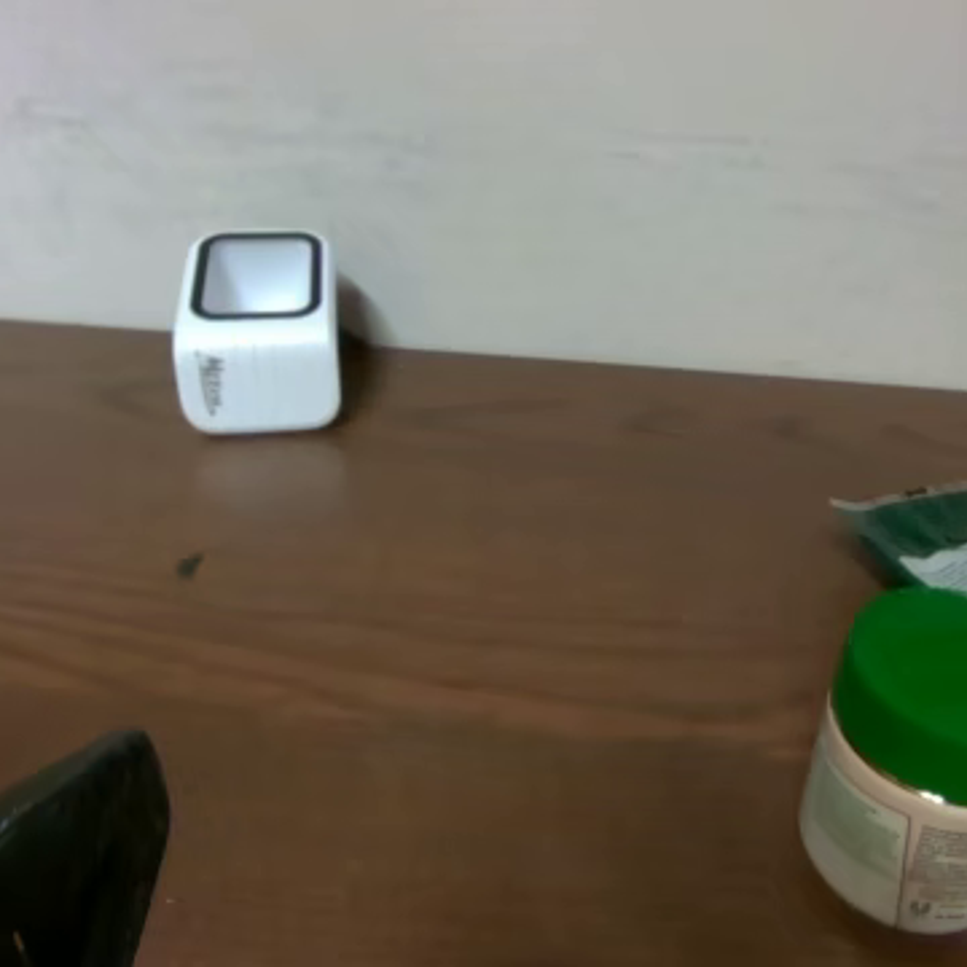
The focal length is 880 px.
**How much do the fingers need to go left or right to get in line with the green lid located at (957, 680)?
1. 99 millimeters to the left
2. 99 millimeters to the right**
2. 99 millimeters to the right

**Distance the end effector must still advance to draw level with the green lid located at (957, 680)?
1. 219 millimeters
2. 120 millimeters
3. 66 millimeters**
2. 120 millimeters

